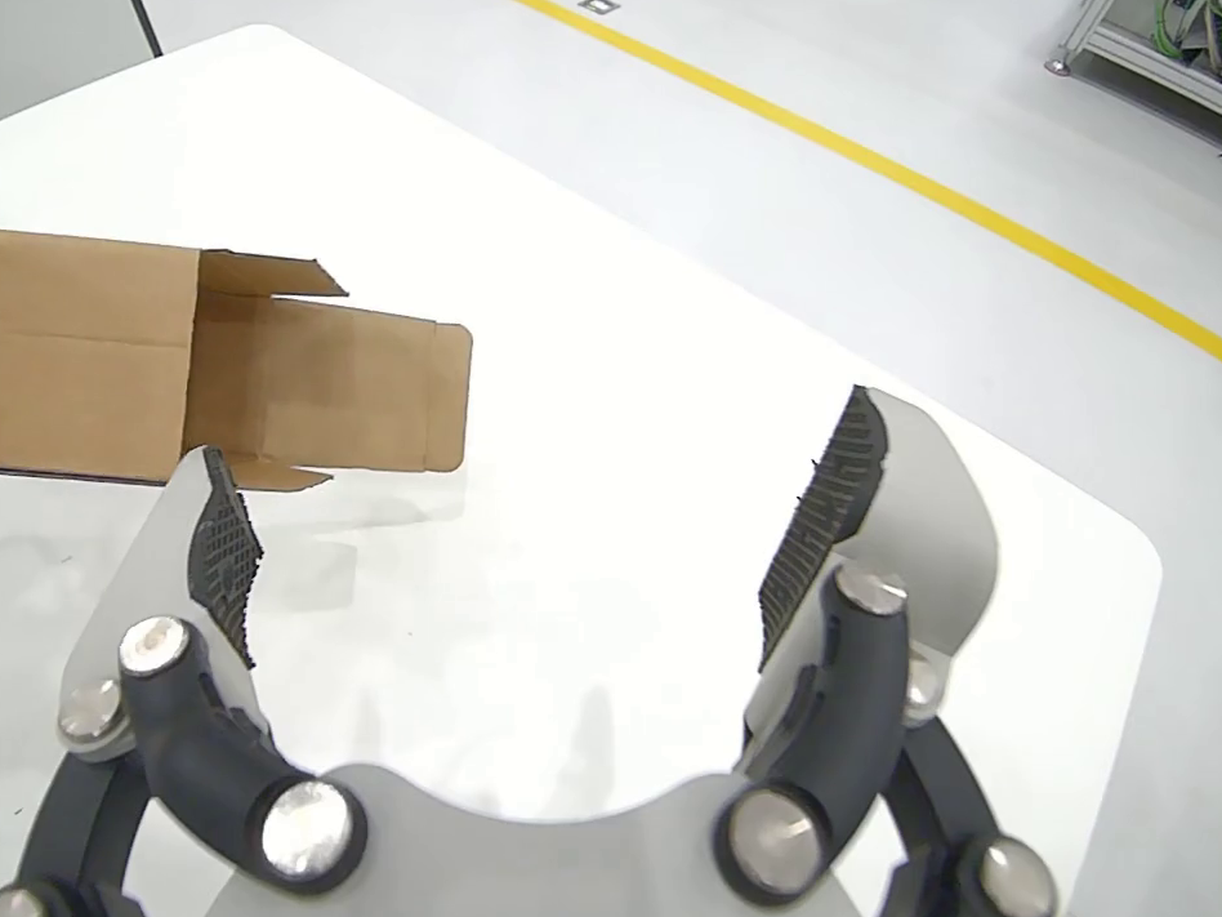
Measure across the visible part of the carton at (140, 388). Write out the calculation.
Real span ≈ 8.4 cm
Edges: (133, 481), (152, 243)
Span in the image = √((152 − 133)² + (481 − 243)²) = 239 px
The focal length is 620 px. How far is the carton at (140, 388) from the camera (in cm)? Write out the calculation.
Depth = focal length × real span ÷ span in the image = 620 × 8.4 ÷ 239 = 21.8 cm
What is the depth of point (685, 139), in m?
1.767
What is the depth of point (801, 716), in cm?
6.9
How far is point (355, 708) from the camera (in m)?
0.315
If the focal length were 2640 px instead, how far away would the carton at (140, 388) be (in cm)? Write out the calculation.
Depth = focal length × real span ÷ span in the image = 2640 × 8.4 ÷ 239 = 92.8 cm
